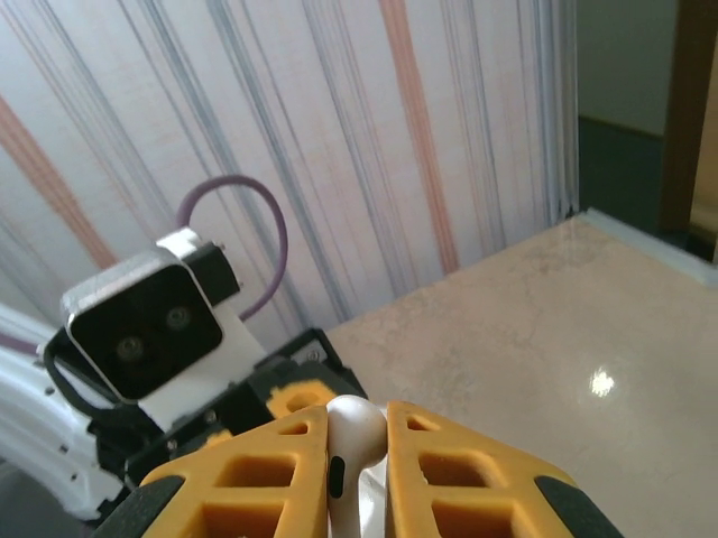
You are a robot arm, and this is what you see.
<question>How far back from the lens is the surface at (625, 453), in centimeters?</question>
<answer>45.5 cm</answer>
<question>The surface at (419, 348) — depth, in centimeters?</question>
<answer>66.2 cm</answer>
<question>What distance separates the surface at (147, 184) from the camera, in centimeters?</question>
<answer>62.7 cm</answer>
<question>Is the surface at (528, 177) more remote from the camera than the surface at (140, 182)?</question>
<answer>yes</answer>
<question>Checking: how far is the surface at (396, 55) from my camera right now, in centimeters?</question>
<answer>64.8 cm</answer>
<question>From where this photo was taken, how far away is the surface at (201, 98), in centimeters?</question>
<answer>59.6 cm</answer>
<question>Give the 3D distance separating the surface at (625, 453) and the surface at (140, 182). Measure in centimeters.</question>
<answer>68.5 cm</answer>
